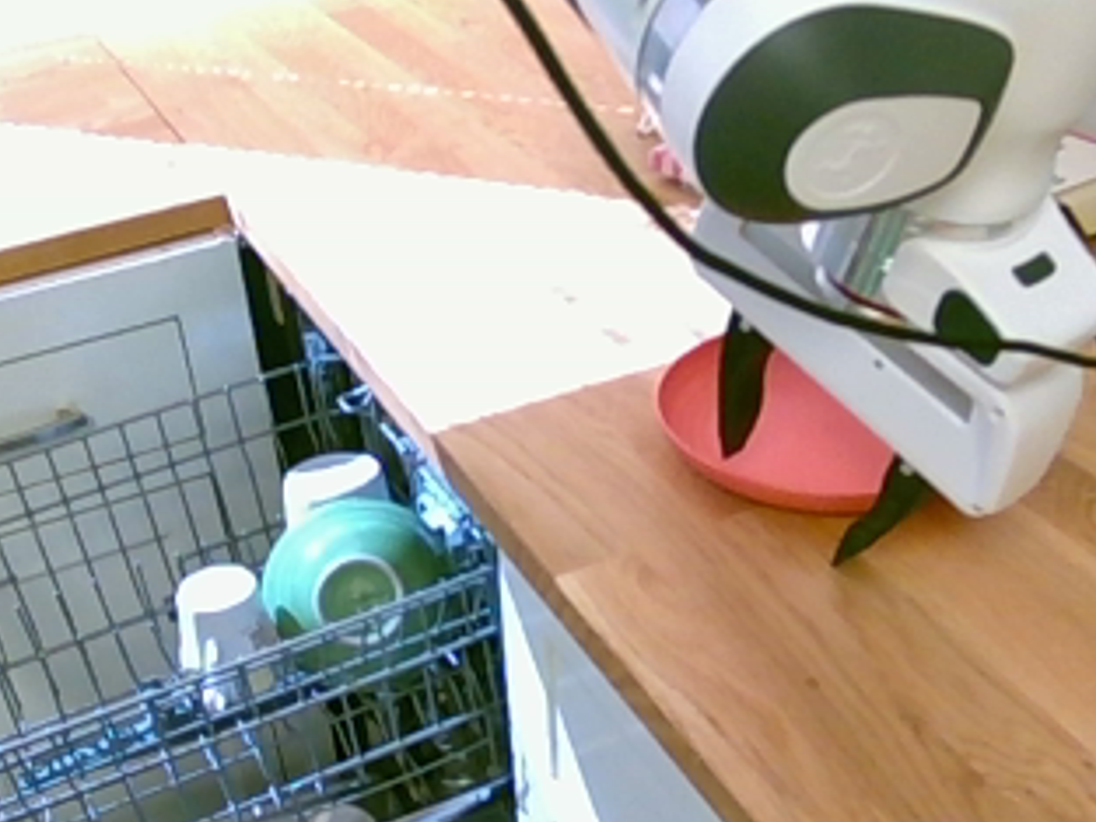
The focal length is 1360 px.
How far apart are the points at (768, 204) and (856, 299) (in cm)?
12.6
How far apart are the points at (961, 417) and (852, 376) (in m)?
0.059
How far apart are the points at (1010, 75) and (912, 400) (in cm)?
16.5
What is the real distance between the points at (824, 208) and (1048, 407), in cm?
14.9
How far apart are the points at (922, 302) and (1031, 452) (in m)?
0.080
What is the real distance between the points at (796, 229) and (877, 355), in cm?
6.7
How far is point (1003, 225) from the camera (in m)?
0.522
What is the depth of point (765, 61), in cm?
42.9
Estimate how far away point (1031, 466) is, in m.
0.570
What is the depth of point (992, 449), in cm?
55.8
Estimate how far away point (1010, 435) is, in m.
0.547
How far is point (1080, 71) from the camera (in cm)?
46.9
